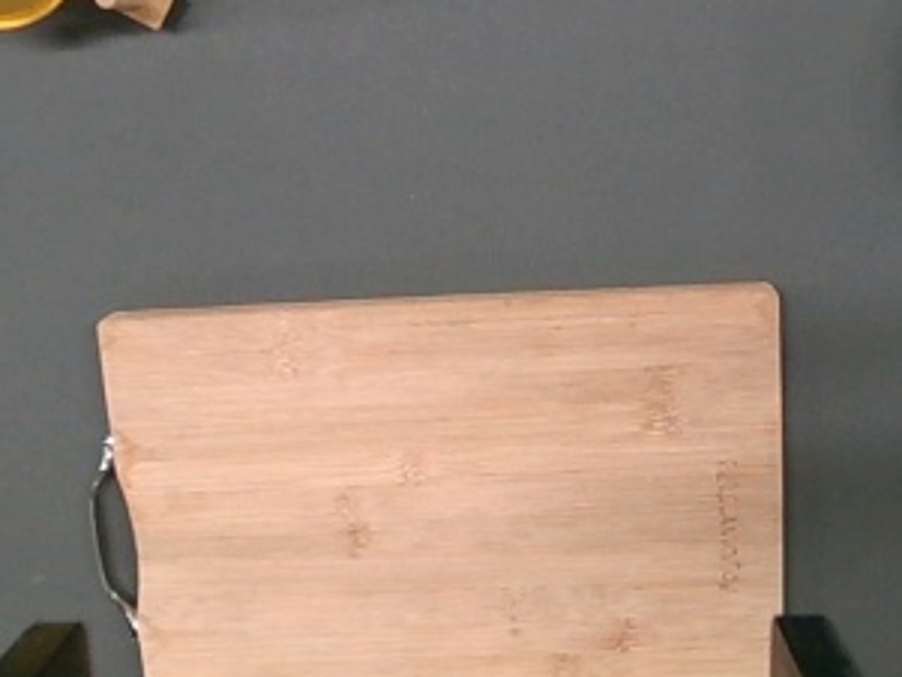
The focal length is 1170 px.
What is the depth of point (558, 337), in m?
0.56
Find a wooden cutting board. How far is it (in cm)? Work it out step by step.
Pixel: (436, 519)
Opposite edges: (135, 538), (781, 511)
Apparent size = √((781 − 135)² + (538 − 511)²) = 647 px
Physical size ≈ 32.7 cm
Distance from the camera = focal length × physical size / apparent size = 1170 × 32.7 / 647 = 59.1 cm
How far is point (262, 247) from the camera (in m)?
0.57
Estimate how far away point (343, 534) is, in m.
0.58
